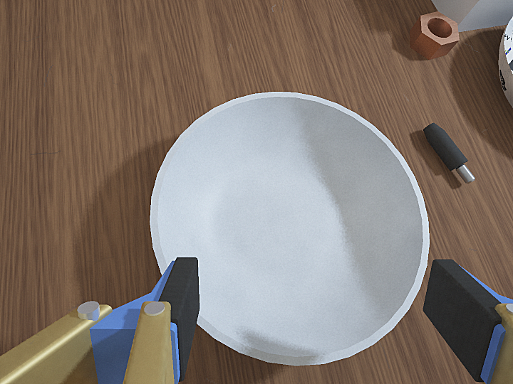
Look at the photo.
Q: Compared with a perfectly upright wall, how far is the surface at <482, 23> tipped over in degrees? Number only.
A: 0
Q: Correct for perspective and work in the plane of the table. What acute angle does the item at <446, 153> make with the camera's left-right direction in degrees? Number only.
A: 61
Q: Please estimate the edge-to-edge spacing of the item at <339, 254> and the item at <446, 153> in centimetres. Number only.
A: 4.8
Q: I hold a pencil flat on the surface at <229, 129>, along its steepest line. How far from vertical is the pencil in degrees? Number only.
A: 35
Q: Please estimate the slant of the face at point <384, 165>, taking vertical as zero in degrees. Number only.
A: 32
